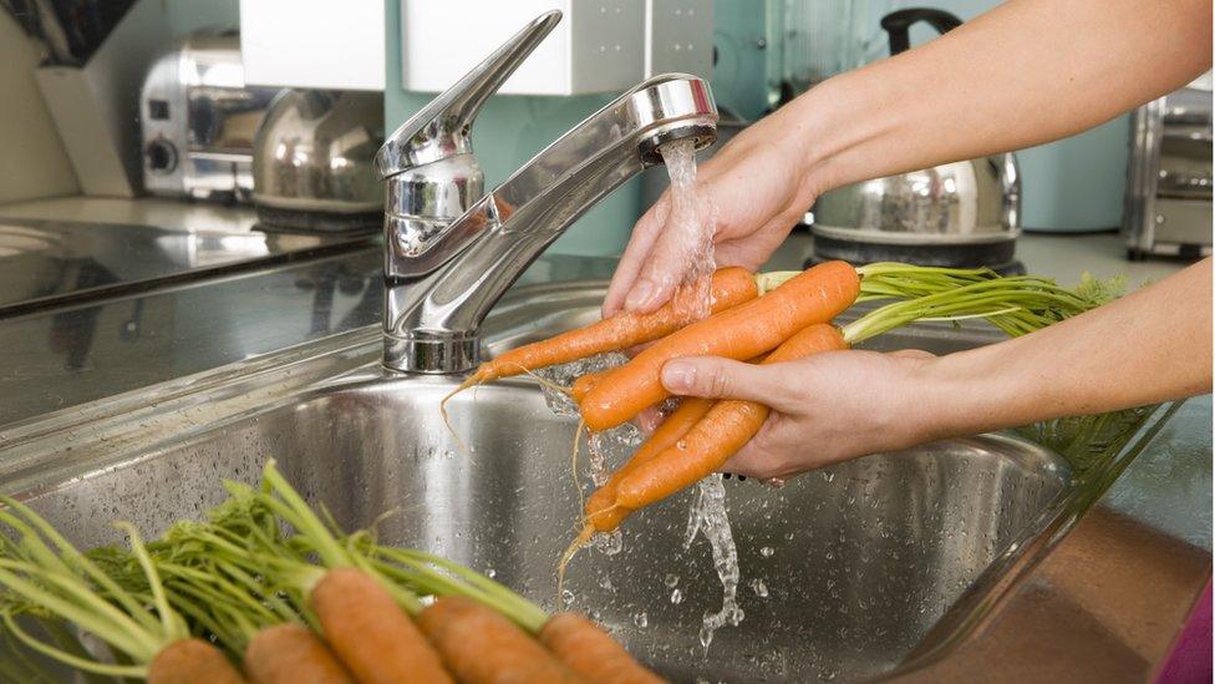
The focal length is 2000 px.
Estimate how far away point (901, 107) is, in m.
1.286
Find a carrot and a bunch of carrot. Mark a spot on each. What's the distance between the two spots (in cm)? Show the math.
Carrot: at (613, 332), depth ~ 122.6 cm
Bunch of carrot: at (757, 337), depth ~ 119.7 cm
Difference across the image ~ 8.6 cm
Depth difference = 122.6 - 119.7 = 2.9 cm
Straight-line distance = sqrt(difference across the image**2 + depth difference**2) = sqrt(8.6**2 + 2.9**2) = 9.1 cm
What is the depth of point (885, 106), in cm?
128.8
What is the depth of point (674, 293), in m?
1.219
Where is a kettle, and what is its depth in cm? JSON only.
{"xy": [924, 199], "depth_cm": 178.8}
